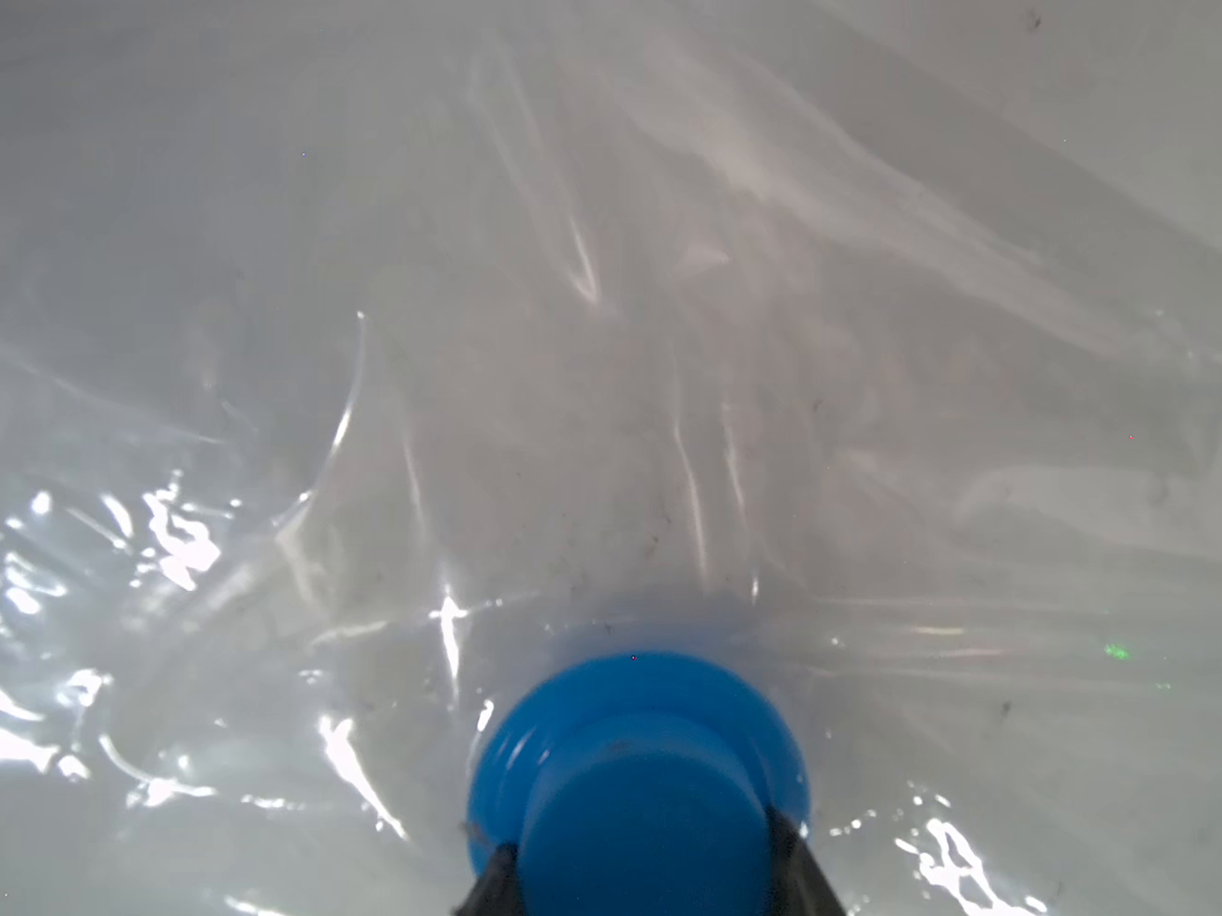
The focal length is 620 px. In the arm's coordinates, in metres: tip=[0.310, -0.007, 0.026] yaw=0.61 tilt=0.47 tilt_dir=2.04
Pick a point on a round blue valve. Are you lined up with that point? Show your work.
Round blue valve: at (665, 892)
Going straight down, the gripper lands at: (641, 864)
Error right in the picture ~ 0.002 m
Error up in the picture ~ 0.003 m
Picture right, in the arm's axes = (cos(yaw), sin(yaw)) = (cos(0.61), sin(0.61)) = (0.820, 0.573)
Picture up, in the arm's axes = (-sin(yaw), cos(yaw)) = (-0.573, 0.820)
Move = error right * picture right + error up * picture up = 0.002 * (0.820, 0.573) + 0.003 * (-0.573, 0.820) = (0.000, 0.004) m
New position = tip + move = (0.310, -0.007) + (0.000, 0.004) = (0.310, -0.003) m
Length of the move = sqrt(0.000**2 + 0.004**2) = 0.004 m
Lined up (within 0.02 m)? 0.004 < 0.02, so yes
